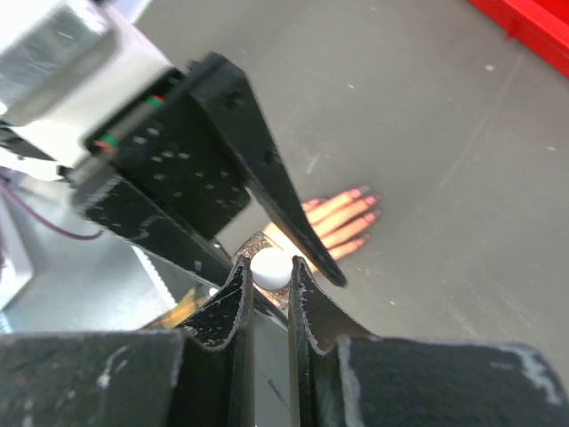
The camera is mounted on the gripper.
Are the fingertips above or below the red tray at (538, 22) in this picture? below
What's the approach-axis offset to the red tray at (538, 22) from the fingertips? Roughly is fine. 26 centimetres
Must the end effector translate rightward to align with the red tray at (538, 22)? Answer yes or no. yes
